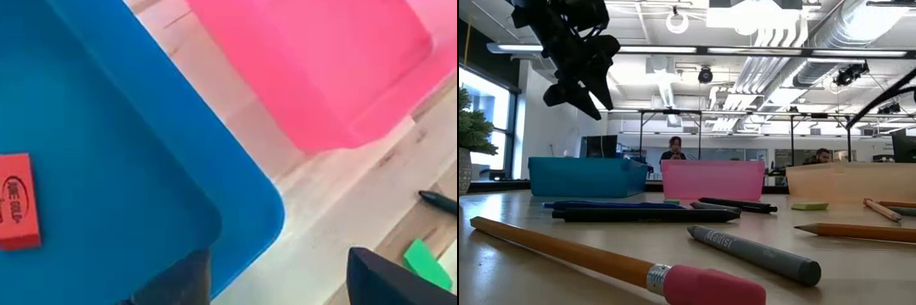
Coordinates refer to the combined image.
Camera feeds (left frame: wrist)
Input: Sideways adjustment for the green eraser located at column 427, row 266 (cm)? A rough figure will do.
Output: right by 12 cm
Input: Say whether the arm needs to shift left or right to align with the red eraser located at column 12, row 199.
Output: left
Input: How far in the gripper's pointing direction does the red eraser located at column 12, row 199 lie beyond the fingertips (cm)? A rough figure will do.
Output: 10 cm
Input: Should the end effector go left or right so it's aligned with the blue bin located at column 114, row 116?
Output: left
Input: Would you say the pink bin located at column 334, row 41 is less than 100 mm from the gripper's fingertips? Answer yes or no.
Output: no
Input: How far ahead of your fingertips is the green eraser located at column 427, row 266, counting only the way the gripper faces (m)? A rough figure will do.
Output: 0.17 m
